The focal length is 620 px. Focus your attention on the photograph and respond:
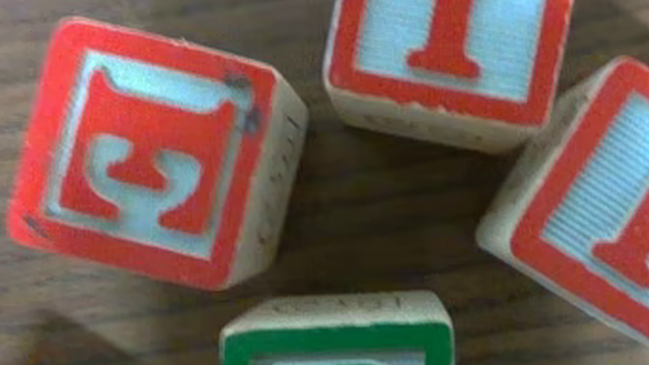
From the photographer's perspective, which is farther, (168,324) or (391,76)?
(168,324)

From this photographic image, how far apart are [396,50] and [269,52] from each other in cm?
3.8

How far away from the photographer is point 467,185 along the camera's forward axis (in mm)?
107

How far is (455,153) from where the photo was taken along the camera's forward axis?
0.108m

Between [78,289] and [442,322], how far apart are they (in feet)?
0.225

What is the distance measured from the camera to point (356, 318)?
0.269 ft

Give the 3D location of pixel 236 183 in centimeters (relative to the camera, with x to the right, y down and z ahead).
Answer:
(-1.1, 0.0, 8.1)

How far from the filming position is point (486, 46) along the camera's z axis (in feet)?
0.256

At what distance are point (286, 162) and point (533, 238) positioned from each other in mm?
41

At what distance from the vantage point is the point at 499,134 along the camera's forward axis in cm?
8.5

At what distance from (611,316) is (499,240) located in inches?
0.69

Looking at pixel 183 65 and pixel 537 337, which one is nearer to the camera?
pixel 183 65

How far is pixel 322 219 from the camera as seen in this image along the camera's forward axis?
0.110 m

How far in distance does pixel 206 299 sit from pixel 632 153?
0.074 m

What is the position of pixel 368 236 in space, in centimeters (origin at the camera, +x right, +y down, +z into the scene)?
(0.8, 1.0, 10.9)

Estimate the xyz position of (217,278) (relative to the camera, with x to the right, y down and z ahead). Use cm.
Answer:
(-1.3, 1.2, 8.1)

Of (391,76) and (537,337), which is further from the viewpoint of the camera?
(537,337)

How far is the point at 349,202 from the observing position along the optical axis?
109mm

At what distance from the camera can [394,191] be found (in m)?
0.109

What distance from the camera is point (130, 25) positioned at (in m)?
0.115

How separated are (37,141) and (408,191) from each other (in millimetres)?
57
